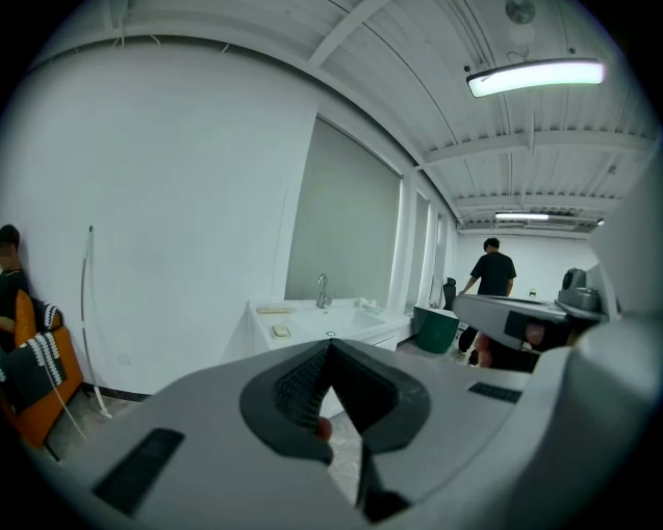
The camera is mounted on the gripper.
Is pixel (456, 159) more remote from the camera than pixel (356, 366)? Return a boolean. True
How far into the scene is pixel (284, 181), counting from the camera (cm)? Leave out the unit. 94.0
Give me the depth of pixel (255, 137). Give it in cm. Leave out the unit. 77.6
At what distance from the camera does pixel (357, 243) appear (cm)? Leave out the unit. 164.5
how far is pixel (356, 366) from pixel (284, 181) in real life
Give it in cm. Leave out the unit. 110.4
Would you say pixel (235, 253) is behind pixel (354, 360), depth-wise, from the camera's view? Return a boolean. True
